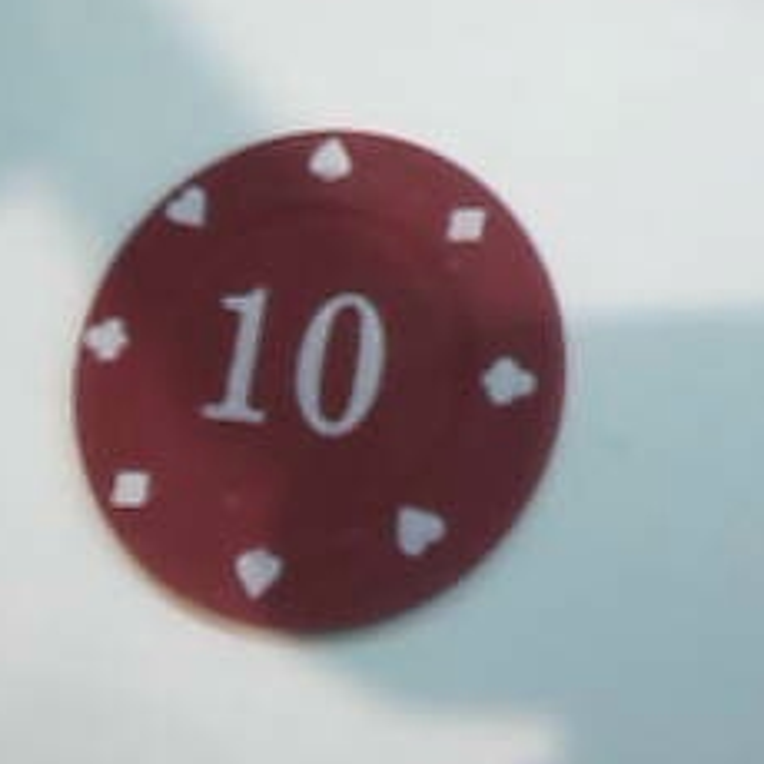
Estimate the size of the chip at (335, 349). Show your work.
Real size ≈ 3.9 cm
Endpoints: (206, 608), (433, 154)
Size in the image = sqrt((433 - 206)^2 + (608 - 154)^2) = 508 px
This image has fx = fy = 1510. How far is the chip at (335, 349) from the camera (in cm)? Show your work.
Depth = focal length * real size / size in the image = 1510 * 3.9 / 508 = 11.6 cm
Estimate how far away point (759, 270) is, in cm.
10.6
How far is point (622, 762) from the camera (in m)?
0.100
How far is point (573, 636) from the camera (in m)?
0.103
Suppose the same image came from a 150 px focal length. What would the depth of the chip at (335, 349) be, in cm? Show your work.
Depth = focal length * real size / size in the image = 150 * 3.9 / 508 = 1.2 cm
